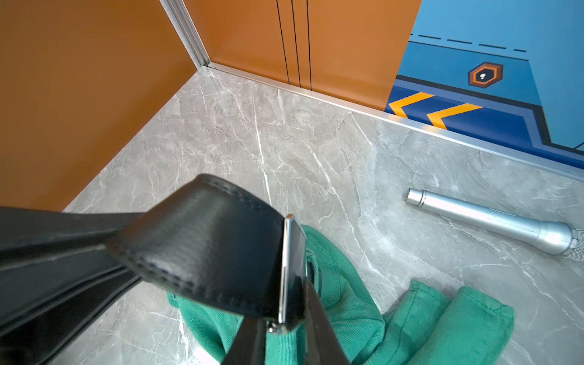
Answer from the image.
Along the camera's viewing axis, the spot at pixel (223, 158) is 19.5 inches out.
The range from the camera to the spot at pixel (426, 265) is 13.2 inches.
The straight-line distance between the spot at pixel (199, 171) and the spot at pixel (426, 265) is 19.2 inches.
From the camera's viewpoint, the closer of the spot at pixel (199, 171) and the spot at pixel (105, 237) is the spot at pixel (105, 237).
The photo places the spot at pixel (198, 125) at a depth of 22.0 inches.
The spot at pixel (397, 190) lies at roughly 15.6 inches from the camera.
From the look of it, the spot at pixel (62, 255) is 2.5 inches from the camera.
